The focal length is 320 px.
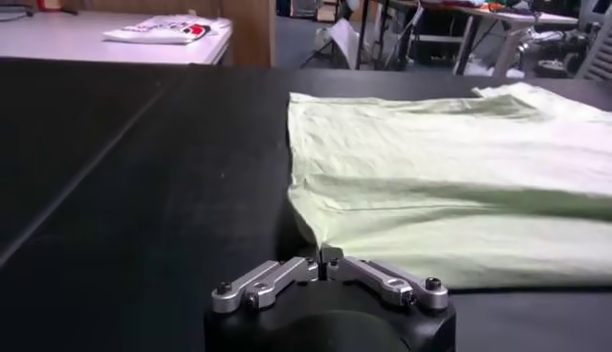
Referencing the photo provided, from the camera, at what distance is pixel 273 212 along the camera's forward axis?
0.899 feet

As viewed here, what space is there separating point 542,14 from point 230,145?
1855 mm

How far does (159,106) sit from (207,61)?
0.29 metres

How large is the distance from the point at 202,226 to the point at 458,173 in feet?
0.83

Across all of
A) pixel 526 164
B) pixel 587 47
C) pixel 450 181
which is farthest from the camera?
pixel 587 47

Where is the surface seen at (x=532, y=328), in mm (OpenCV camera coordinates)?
(145, 97, 200)

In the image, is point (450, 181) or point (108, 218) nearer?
point (108, 218)

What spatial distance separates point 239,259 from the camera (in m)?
0.23

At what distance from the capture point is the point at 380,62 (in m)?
2.34

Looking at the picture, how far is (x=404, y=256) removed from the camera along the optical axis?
9.97 inches

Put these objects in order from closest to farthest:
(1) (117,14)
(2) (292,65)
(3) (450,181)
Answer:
(3) (450,181), (1) (117,14), (2) (292,65)

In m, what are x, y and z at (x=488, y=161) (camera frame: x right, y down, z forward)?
(0.203, -0.018, 0.349)

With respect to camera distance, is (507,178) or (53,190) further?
(507,178)

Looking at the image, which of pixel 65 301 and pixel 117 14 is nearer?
pixel 65 301

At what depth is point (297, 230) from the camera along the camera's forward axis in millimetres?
266

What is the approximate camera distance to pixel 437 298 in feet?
0.48

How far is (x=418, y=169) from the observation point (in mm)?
326

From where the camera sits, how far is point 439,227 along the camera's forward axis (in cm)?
27.6

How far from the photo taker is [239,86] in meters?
0.52

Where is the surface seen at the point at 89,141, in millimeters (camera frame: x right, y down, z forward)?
(-247, -41, 355)

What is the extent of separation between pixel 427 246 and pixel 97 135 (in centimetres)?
38.0

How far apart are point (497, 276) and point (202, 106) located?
1.330 feet

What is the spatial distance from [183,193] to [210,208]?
1.38 inches
